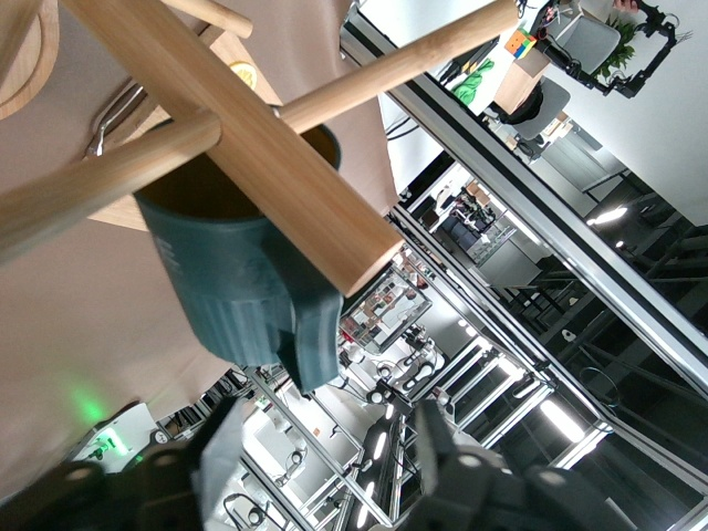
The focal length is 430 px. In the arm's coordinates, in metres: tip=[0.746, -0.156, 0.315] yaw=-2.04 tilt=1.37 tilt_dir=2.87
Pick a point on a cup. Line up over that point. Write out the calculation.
Cup: pixel (221, 278)
Where the gripper would land: (237, 333)
Error right in the picture ≈ 0.014 m, after correcting for the viewing angle (in raw pixels, the point is left of the landing spot)
Error up in the picture ≈ 0.024 m
Picture right, in the arm's axes = (cos(yaw), sin(yaw)) = (cos(-2.04), sin(-2.04)) = (-0.452, -0.892)
Picture up, in the arm's axes = (-sin(yaw), cos(yaw)) = (0.892, -0.452)
Move = error right × picture right + error up × picture up = 0.014 × (-0.452, -0.892) + 0.024 × (0.892, -0.452) = (0.015, -0.023) m
Goal = tip + move = (0.746, -0.156) + (0.015, -0.023) = (0.761, -0.179) m
Length of the move = √(0.015² + (-0.023)²) = 0.027 m
Lined up before moving (within 0.02 m)? 0.027 ≥ 0.02, so no
